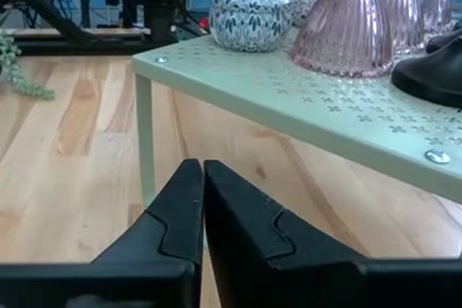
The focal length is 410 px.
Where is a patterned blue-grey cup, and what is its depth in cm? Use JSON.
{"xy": [252, 14], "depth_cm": 28.2}
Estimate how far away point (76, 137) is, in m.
0.455
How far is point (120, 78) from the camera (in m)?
0.615
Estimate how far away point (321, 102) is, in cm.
22.2
